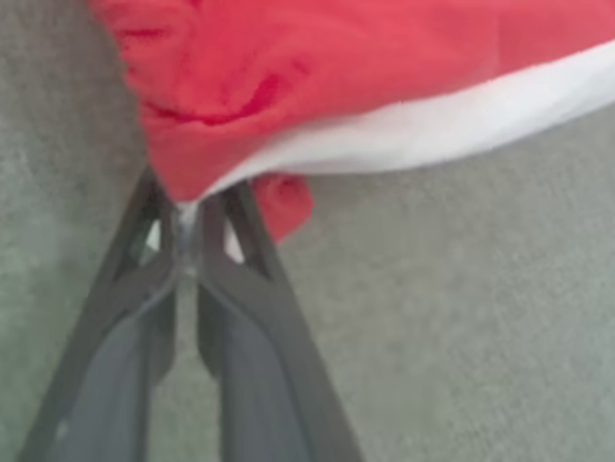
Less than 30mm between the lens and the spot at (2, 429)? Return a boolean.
false
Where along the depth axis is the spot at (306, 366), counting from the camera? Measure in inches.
2.9in
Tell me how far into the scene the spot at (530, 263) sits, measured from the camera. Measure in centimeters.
18.8cm
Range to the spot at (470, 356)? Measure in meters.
0.160m
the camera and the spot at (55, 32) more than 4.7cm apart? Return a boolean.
true
